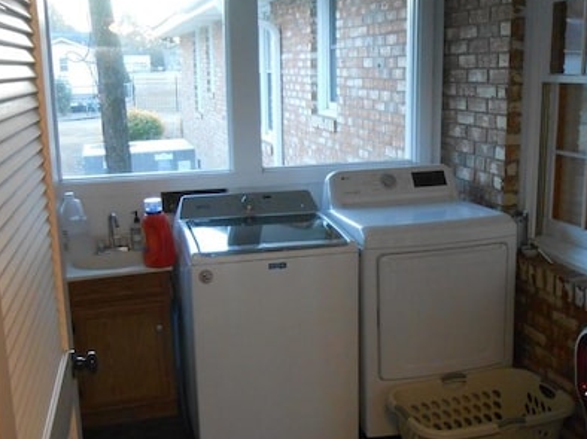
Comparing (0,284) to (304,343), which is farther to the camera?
(304,343)

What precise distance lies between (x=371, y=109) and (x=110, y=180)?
62.0 inches

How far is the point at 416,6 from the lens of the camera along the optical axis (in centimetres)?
376

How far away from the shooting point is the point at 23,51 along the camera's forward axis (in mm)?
1307

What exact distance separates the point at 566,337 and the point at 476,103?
120 centimetres

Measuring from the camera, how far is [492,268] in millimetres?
3104

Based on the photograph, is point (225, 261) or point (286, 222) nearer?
point (225, 261)

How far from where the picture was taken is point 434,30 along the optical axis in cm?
376

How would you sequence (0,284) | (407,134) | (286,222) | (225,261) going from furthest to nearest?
1. (407,134)
2. (286,222)
3. (225,261)
4. (0,284)

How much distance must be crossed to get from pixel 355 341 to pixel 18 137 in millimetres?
2027

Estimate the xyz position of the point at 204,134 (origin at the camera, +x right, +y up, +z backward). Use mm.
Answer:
(-438, 419, -3654)

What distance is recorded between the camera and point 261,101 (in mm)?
3662

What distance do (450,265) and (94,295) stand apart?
1509 millimetres

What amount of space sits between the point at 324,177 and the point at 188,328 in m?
1.13

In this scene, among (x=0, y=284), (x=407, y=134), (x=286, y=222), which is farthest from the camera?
(x=407, y=134)

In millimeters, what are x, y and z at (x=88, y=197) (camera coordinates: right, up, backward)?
(-956, 103, -3446)

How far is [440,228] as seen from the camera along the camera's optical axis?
3.02 meters

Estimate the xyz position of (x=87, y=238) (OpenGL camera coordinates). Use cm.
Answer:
(-95, -9, -341)

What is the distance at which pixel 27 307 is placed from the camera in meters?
1.21

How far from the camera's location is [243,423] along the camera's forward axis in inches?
117

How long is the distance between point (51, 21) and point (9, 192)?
2490 millimetres

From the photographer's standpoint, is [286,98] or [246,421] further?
[286,98]

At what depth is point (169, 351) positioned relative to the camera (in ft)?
10.8
